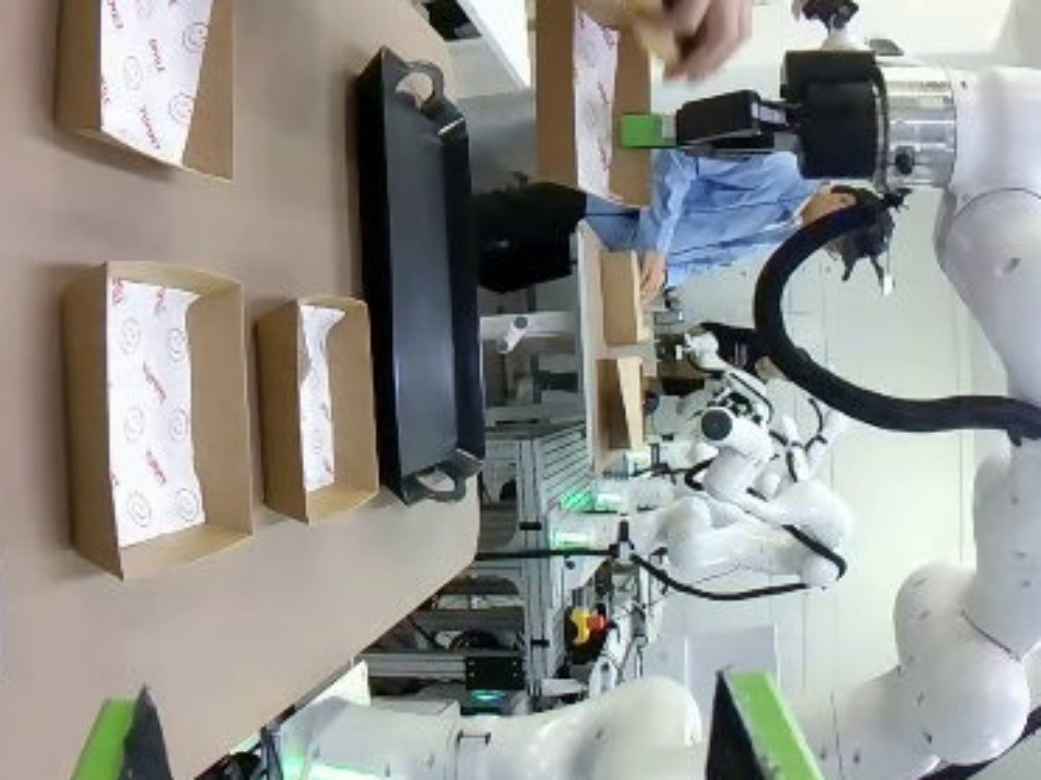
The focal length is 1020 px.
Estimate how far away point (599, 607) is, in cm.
275.0
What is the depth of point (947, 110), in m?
0.625
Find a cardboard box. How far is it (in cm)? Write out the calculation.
Location: (217, 315)
Opposite edges: (151, 266), (164, 569)
Span in pixels = √((164 − 151)² + (569 − 266)²) = 303 px
Real span ≈ 15.8 cm
Distance = focal length × real span / span in pixels = 1020 × 15.8 / 303 = 53.2 cm
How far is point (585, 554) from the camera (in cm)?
251.5
